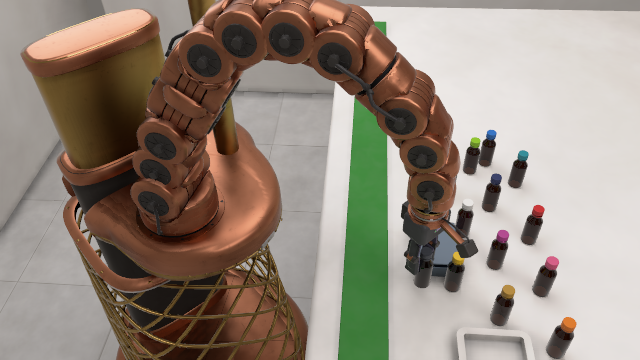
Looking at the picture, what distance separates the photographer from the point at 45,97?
3.459 ft

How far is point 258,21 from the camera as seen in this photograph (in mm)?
760

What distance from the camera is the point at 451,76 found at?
1643 mm

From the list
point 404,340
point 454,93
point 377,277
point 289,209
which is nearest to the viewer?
point 404,340

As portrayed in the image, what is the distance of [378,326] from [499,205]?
0.427m

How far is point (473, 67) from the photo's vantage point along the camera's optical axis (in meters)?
1.675

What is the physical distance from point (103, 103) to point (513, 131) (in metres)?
0.987

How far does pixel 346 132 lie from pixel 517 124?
1.470ft

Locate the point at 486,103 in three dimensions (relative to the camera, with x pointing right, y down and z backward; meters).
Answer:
(0.456, -0.209, -1.545)

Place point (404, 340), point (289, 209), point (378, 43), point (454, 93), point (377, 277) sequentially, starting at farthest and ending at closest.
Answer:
point (289, 209)
point (454, 93)
point (377, 277)
point (404, 340)
point (378, 43)

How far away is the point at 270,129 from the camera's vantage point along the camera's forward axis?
8.541 ft

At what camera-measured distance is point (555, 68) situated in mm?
1661

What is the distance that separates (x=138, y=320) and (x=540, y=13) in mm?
1602

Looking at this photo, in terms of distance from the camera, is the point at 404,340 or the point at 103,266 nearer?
the point at 404,340

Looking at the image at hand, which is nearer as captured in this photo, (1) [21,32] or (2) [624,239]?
(2) [624,239]

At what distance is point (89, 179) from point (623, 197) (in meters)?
1.171

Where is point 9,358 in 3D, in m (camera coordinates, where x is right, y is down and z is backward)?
(-0.986, 0.567, -1.791)

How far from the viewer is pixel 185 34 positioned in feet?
2.828

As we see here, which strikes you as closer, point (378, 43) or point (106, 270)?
point (378, 43)

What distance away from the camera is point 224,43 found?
2.585 feet

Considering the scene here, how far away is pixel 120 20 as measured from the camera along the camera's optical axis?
1098 millimetres

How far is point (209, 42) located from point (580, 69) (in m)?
1.265

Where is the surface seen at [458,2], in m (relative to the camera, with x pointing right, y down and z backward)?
(0.591, -0.757, -2.408)
